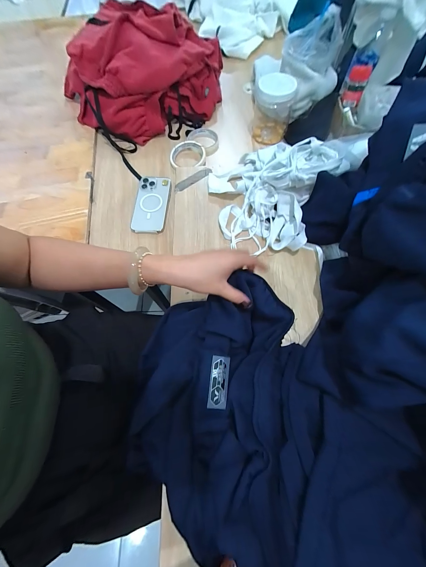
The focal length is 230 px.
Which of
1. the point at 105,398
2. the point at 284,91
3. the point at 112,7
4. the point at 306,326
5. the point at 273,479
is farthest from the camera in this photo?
the point at 112,7

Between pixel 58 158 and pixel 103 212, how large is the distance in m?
0.230

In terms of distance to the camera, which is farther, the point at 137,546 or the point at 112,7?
the point at 137,546

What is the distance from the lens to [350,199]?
1.213 feet

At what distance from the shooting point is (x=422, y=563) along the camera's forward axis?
0.192 metres

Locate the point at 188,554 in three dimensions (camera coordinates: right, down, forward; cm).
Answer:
(-3.1, 34.4, 28.6)

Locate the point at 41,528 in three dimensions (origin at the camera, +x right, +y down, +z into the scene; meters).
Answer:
(-0.208, 0.298, 0.273)

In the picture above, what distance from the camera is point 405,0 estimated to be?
46.4 cm

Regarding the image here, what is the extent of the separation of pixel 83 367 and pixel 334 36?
0.892 m

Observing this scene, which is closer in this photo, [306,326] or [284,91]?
[306,326]

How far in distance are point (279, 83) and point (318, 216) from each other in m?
0.382

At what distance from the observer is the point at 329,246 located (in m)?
0.439

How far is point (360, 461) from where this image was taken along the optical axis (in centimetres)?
24.2

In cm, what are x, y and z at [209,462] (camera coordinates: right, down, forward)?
(-0.5, 21.9, 27.5)

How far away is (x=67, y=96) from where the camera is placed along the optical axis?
0.697 meters

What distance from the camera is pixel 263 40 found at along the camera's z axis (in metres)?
0.828

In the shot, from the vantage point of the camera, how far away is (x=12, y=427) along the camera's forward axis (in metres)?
0.229

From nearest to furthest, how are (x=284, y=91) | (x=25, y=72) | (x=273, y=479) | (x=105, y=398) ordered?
(x=273, y=479)
(x=105, y=398)
(x=284, y=91)
(x=25, y=72)

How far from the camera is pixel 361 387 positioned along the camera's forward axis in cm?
24.2

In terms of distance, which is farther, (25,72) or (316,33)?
(25,72)

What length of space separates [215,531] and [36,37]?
164.7cm

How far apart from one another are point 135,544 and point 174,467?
3.655ft

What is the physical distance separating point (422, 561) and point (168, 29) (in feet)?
3.206
